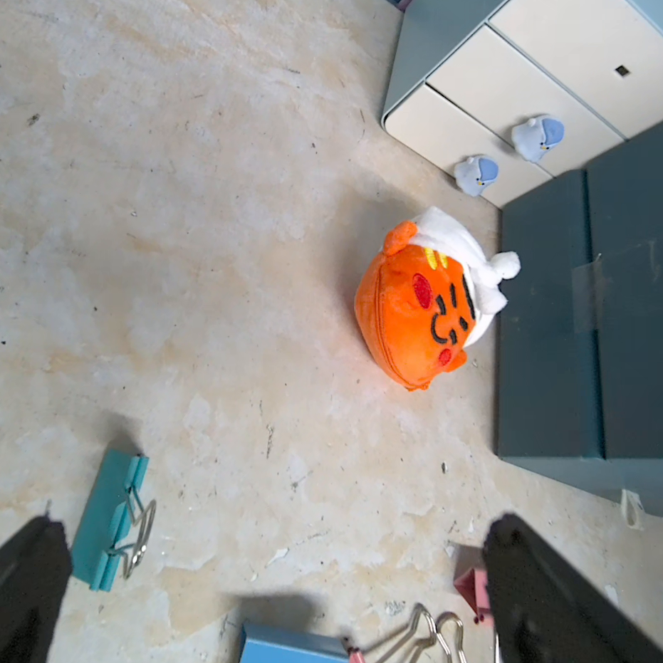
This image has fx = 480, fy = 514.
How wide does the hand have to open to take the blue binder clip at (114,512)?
About 3.2 cm
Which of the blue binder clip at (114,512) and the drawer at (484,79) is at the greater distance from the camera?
The drawer
